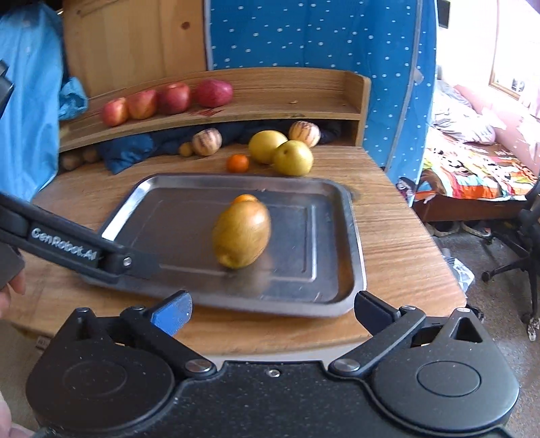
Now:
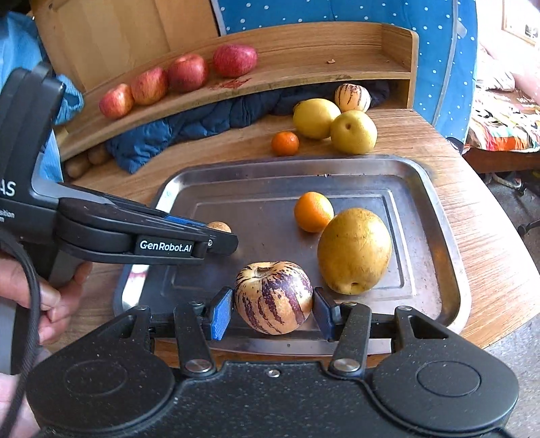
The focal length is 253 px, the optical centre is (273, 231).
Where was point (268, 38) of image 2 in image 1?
[245, 77]
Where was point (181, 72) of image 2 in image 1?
[169, 97]
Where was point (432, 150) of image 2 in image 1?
[364, 179]
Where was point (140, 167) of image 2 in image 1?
[123, 170]
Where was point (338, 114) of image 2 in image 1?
[282, 143]
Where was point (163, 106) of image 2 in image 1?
[150, 123]
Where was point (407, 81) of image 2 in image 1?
[357, 122]
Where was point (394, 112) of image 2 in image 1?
[342, 148]
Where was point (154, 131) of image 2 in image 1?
[139, 142]
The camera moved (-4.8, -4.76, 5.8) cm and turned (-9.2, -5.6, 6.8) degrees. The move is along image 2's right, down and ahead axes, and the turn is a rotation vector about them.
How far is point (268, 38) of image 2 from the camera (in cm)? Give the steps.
Same point in image 1: (245, 77)
Lens distortion: too large to triangulate
Estimated depth: about 32.8 cm
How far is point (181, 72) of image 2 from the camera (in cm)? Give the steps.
Same point in image 1: (169, 97)
Lens distortion: too large to triangulate
Estimated depth: about 30.3 cm
